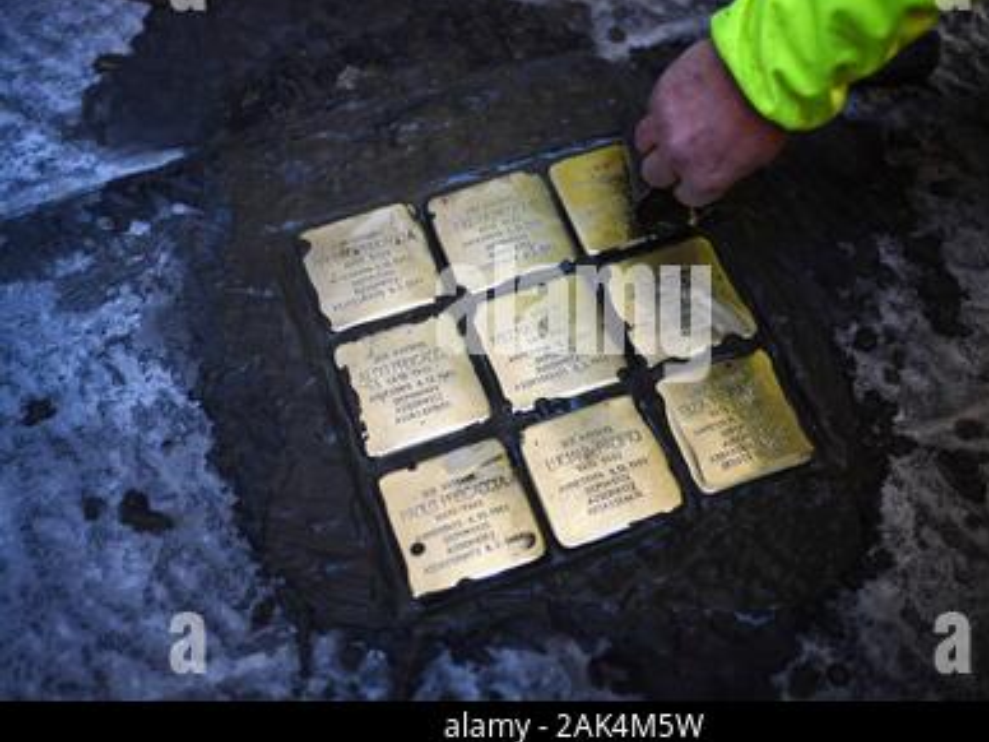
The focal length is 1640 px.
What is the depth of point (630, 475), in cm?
112.2
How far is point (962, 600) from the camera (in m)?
1.10
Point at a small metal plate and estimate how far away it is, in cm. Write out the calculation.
Pixel: (460, 518)
Opposite edges: (388, 518), (534, 516)
Apparent span = sqrt((534 - 388)**2 + (518 - 516)**2) = 146 px
Actual span ~ 9.8 cm
Depth = focal length * actual span / apparent span = 1640 * 9.8 / 146 = 110.1 cm
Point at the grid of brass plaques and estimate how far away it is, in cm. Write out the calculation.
Pixel: (526, 378)
Opposite edges: (317, 307), (811, 450)
Apparent span = sqrt((811 - 317)**2 + (450 - 307)**2) = 514 px
Actual span ~ 36.0 cm
Depth = focal length * actual span / apparent span = 1640 * 36.0 / 514 = 114.9 cm
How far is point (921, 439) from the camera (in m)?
1.15
